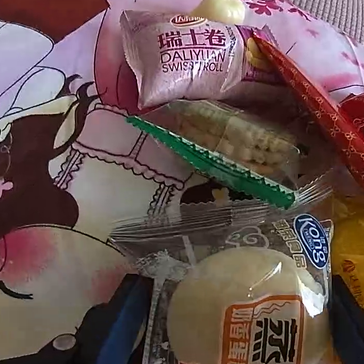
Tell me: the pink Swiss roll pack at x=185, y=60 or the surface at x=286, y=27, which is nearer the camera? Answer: The pink Swiss roll pack at x=185, y=60, by the look of it.
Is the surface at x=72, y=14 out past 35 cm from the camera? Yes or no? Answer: No.
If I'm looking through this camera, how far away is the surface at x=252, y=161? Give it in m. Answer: It's 0.111 m away.
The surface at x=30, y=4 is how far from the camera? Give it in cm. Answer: It's roughly 16.9 cm from the lens.
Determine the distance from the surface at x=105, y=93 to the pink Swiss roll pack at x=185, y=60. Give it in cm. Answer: 4.3 cm
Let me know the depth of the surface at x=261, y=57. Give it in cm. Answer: 15.7 cm.
